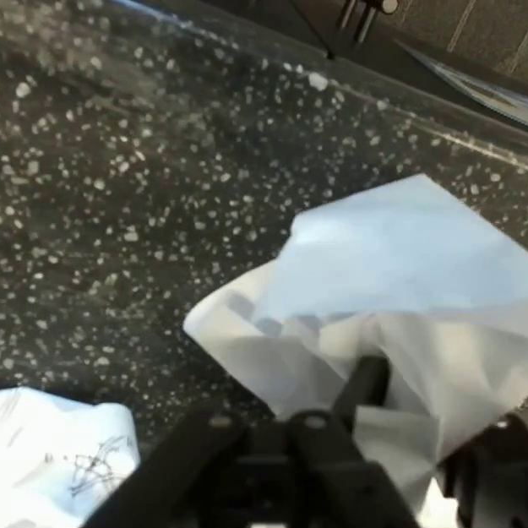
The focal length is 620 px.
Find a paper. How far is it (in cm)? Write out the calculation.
Location: (400, 280)
Opposite edges: (291, 234), (500, 417)
Span in pixels = sqrt((500 - 291)^2 + (417 - 234)^2) = 278 px
Real span ≈ 6.9 cm
Depth = focal length * real span / span in pixels = 620 * 6.9 / 278 = 15.4 cm
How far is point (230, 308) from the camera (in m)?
0.171
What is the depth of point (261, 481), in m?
0.117
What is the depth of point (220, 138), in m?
0.155
